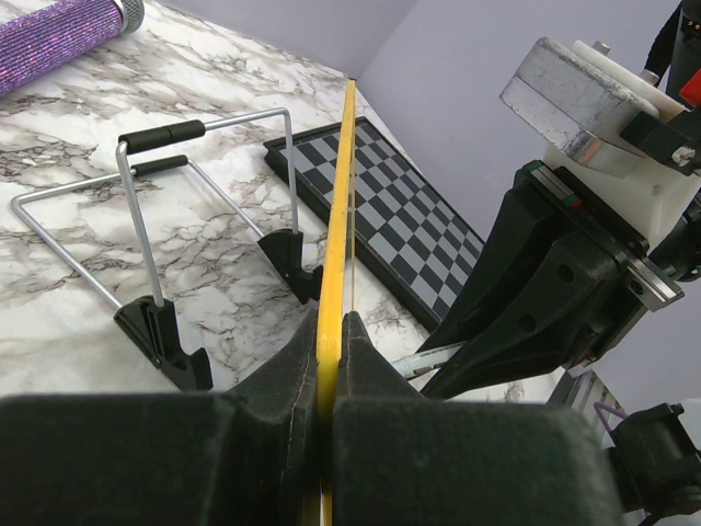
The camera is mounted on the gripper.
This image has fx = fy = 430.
What is the distance between the camera and point (651,402)? Tell me briefly.
That's 69.8 cm.

Could you estimate how far point (135,271) is from the camera? Tell me briefly.
Depth: 30.0 cm.

camera distance: point (491,472) less than point (44,347)?
Yes.

When you look at this picture and think about how far things are from the camera, which would you say is nearer, point (458,355) or point (149,158)? Tell me briefly.
Point (458,355) is nearer the lens.

Depth to point (50,123), please. Tell me briefly.
Roughly 33.0 cm from the viewpoint.

